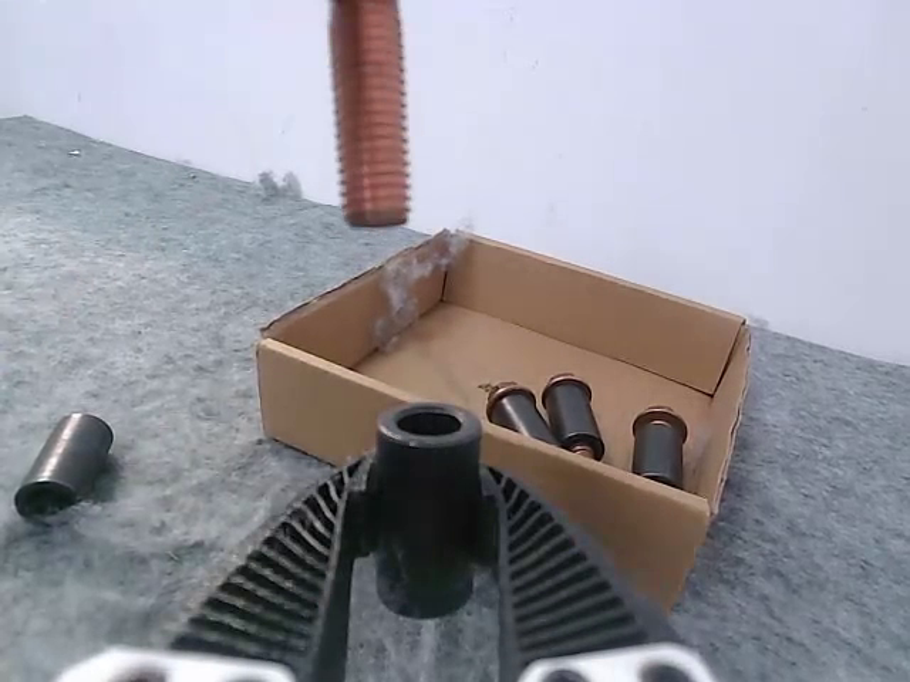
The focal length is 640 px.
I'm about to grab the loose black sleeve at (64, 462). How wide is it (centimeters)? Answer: My estimate is 2.2 cm.
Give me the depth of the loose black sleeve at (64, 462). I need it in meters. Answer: Approximately 0.219 m.
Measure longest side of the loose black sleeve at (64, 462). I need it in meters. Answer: I'd put the loose black sleeve at (64, 462) at 0.039 m.
